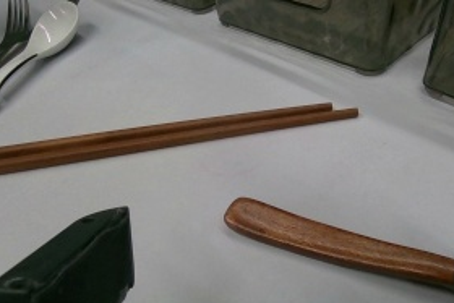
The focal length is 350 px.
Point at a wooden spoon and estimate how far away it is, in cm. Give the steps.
Position in the image: (336, 240)
Endpoints: (334, 264), (344, 231)
Apparent span = √((344 - 334)² + (264 - 231)²) = 34 px
True span ≈ 1.3 cm
Depth = focal length × true span / apparent span = 350 × 1.3 / 34 = 13.4 cm
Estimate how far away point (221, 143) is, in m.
0.190
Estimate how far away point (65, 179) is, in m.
0.189
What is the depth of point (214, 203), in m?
0.163
